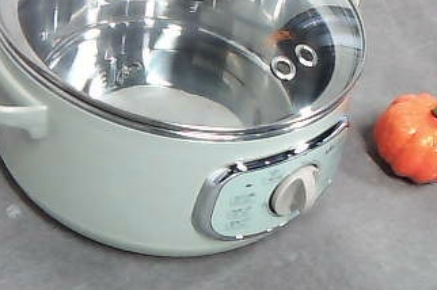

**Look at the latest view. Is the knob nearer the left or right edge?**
Right

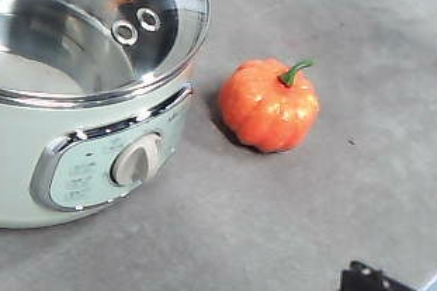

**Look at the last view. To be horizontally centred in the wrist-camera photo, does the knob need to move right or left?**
Right

